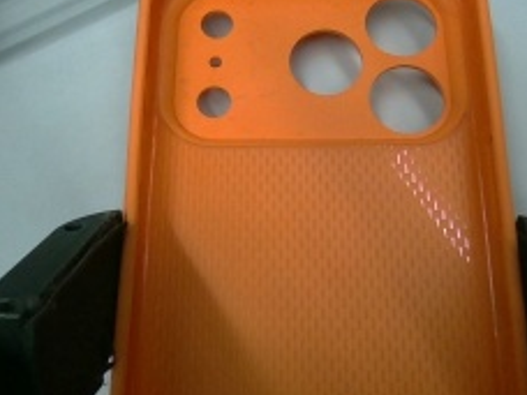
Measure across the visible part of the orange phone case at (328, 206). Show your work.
Physical size ≈ 6.6 cm
Edges: (127, 205), (511, 208)
Apparent size = √((511 − 127)² + (208 − 205)²) = 384 px
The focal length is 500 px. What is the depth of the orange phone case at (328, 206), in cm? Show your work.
Depth = focal length × physical size ÷ apparent size = 500 × 6.6 ÷ 384 = 8.6 cm
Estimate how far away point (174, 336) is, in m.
0.086
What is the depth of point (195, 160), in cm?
9.5
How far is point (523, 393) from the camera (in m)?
0.079
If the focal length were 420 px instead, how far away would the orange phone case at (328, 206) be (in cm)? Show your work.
Depth = focal length × physical size ÷ apparent size = 420 × 6.6 ÷ 384 = 7.2 cm
